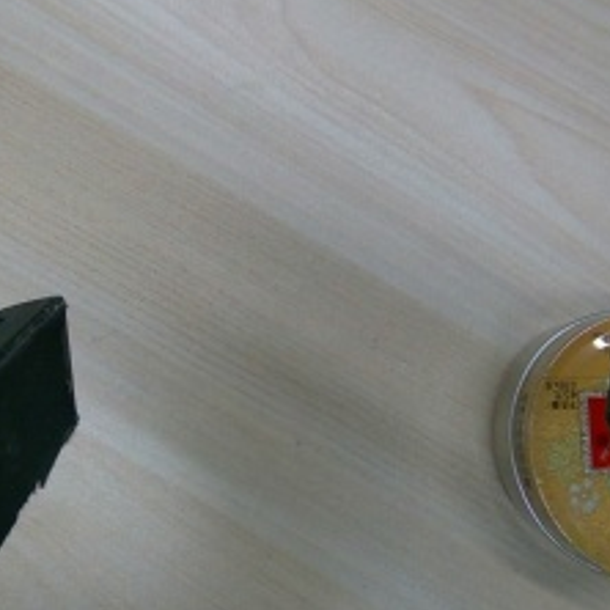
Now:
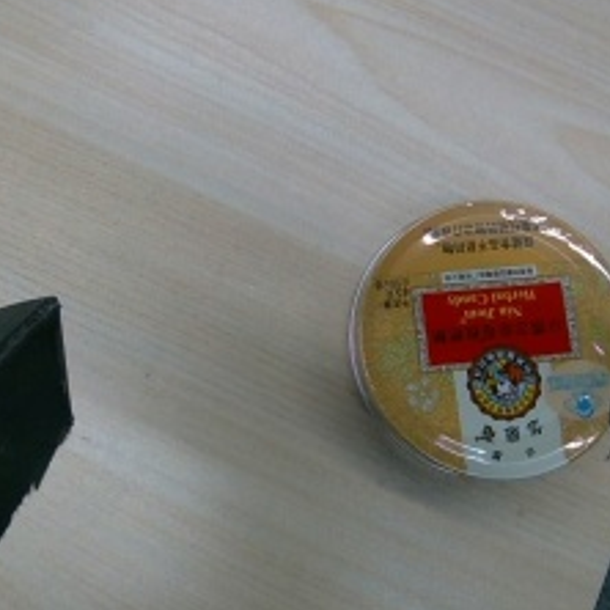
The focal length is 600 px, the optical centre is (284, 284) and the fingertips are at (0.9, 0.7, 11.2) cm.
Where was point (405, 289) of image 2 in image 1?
[572, 392]
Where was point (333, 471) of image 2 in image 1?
[471, 553]
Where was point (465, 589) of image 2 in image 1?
out of view
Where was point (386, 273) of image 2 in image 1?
[555, 374]
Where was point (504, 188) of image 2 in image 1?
out of view
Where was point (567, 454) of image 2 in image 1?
out of view
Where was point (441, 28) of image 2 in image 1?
[596, 125]
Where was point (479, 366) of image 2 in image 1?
out of view
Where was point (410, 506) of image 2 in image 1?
[540, 593]
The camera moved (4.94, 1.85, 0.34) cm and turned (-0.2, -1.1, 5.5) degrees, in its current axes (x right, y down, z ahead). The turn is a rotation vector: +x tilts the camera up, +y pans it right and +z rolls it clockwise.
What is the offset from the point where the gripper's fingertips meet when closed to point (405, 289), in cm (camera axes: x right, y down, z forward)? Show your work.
Same point in image 1: (572, 392)
Lens distortion: small
Without the rotation = (572, 392) rotated by (0.2, 1.1, -5.5) degrees = (595, 362)
Parallax in x = 595 - 405 = 190 px
Pixels from centre = 595 - 284 = 311 px
Depth = (focal length · move right - pixels from centre · move ahead) / parallax = (600 · 4.94 - 311 · 0.34) / 190 = (2964 - 105.74) / 190 = 2858.26 / 190 = 15.0 cm
Right of the camera = (x - centre x) · depth / focal length = (405 - 284) · 15.0 / 600 = 3.0 cm
Down from the camera = (y - centre y) · depth / focal length = (289 - 284) · 15.0 / 600 = 0.1 cm
Offset = (right, down, depth) - fingertips = (3.0, 0.1, 15.0) - (0.9, 0.7, 11.2) = (2.1, -0.6, 3.8) cm
Between the fingers? no
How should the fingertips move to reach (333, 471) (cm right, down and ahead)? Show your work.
Same point in image 1: (471, 553)
Lens distortion: small
Without the rotation = (471, 553) rotated by (0.2, 1.1, -5.5) degrees = (508, 532)
Parallax in x = 508 - 333 = 175 px
Pixels from centre = 508 - 284 = 224 px
Depth = (focal length · move right - pixels from centre · move ahead) / parallax = (600 · 4.94 - 224 · 0.34) / 175 = (2964 - 76.16) / 175 = 2887.84 / 175 = 16.5 cm
Right of the camera = (x - centre x) · depth / focal length = (333 - 284) · 16.5 / 600 = 1.3 cm
Down from the camera = (y - centre y) · depth / focal length = (471 - 284) · 16.5 / 600 = 5.1 cm
Offset = (right, down, depth) - fingertips = (1.3, 5.1, 16.5) - (0.9, 0.7, 11.2) = (0.4, 4.4, 5.3) cm
Between the fingers? no
